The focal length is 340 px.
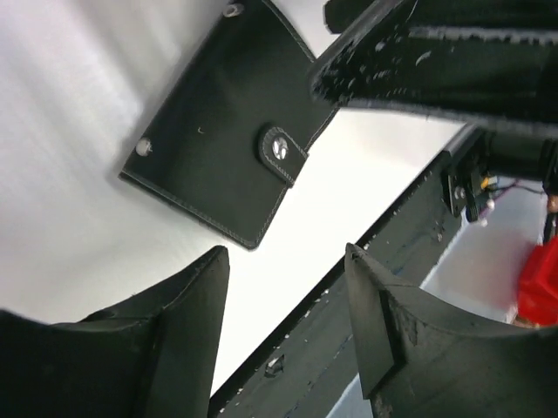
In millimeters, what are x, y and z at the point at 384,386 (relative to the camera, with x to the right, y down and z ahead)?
(27, 47, 89)

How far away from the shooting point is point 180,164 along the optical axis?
14.7 cm

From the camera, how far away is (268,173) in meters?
0.180

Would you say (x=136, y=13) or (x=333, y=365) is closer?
(x=136, y=13)

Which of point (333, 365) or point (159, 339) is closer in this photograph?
point (159, 339)

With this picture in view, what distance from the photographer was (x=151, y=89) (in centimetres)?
14.7

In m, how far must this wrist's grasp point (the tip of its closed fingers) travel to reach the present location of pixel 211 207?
0.042

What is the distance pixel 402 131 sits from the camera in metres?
0.289

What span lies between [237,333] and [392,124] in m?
0.199

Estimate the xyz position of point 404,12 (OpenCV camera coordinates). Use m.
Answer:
(0.032, -0.052, 0.088)

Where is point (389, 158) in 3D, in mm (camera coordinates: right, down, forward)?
(89, -43, 285)

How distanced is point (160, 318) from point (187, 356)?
24 millimetres

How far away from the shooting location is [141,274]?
164 millimetres

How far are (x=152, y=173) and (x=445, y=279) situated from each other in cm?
40.4

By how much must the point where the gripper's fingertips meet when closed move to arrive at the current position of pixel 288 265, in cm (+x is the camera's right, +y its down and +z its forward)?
(0.2, 1.9, 8.4)

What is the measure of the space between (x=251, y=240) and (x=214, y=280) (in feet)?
0.202

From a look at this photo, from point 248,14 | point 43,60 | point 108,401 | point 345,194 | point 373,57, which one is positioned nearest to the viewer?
point 108,401

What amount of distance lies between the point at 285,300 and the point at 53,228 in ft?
0.498

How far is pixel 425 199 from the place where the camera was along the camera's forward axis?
0.342 m

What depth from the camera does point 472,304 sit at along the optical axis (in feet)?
1.767

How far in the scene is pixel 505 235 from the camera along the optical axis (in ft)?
1.899

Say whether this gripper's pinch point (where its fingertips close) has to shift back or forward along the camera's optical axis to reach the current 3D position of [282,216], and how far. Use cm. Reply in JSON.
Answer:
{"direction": "forward", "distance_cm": 6.9}

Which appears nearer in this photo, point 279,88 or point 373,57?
point 373,57

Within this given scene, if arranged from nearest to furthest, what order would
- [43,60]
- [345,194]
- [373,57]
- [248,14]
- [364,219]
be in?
1. [373,57]
2. [43,60]
3. [248,14]
4. [345,194]
5. [364,219]

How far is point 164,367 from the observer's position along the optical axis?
2.92 inches

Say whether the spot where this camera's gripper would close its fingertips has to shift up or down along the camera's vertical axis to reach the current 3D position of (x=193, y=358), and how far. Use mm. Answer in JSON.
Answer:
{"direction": "down", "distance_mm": 23}
